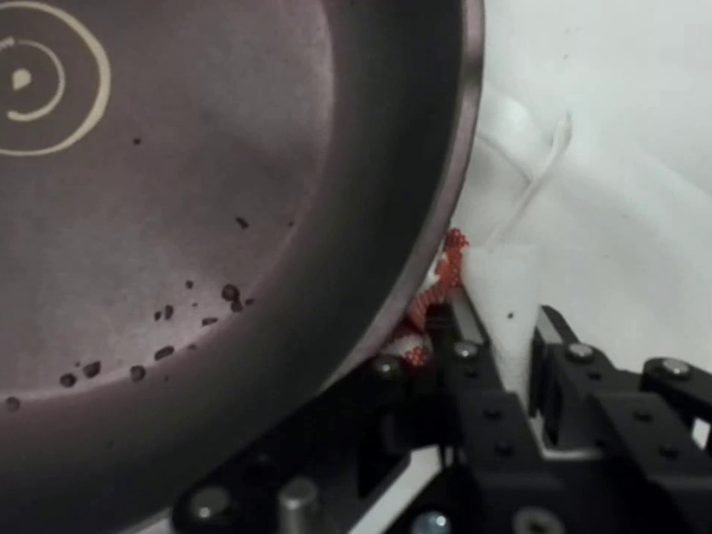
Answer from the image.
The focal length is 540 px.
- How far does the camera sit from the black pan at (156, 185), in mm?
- It's 206mm away.
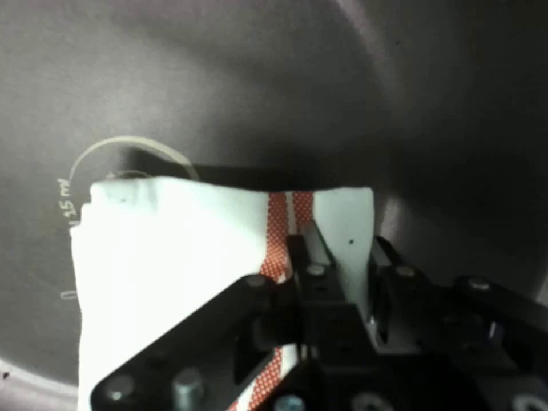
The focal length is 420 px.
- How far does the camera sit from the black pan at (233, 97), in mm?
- It's 168mm away.
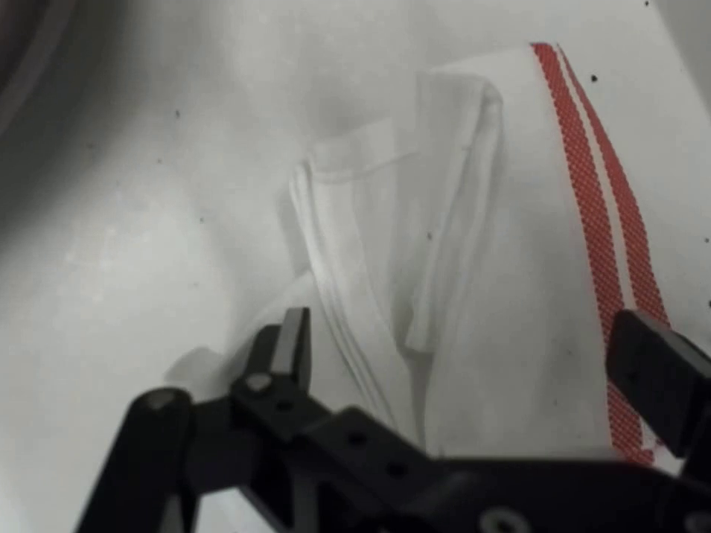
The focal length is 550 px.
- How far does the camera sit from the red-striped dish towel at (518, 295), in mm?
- It's 179mm away.
